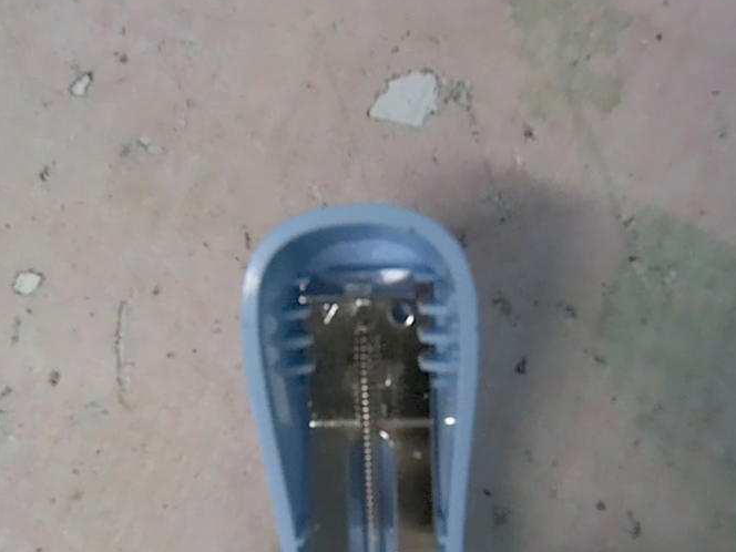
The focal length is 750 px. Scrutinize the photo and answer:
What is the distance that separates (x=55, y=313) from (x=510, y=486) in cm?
8.3

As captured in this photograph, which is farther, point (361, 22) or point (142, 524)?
point (361, 22)

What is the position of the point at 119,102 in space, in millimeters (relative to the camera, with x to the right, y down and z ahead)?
(-45, -28, 143)

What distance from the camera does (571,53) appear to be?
0.137 metres

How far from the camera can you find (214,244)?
0.133 m

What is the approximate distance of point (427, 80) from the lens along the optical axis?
0.138 metres

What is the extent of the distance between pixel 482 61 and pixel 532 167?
0.021m

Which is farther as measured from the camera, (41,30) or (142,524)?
(41,30)

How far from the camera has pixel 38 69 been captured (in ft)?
0.479

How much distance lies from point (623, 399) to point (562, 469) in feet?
0.048

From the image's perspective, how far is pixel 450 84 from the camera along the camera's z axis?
138 millimetres

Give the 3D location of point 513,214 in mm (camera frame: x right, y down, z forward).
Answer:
(25, -9, 130)

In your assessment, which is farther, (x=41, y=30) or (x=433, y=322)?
(x=41, y=30)

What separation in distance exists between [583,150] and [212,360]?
0.236 ft

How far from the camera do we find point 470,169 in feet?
0.437

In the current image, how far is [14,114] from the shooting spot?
14.4cm

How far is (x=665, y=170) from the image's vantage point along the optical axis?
13.0 cm

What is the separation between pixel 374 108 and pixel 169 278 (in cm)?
4.6

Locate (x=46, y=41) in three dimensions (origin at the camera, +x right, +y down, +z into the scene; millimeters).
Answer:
(-60, -40, 148)

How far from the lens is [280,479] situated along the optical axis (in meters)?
0.100

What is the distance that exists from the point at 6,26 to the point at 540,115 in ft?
0.332
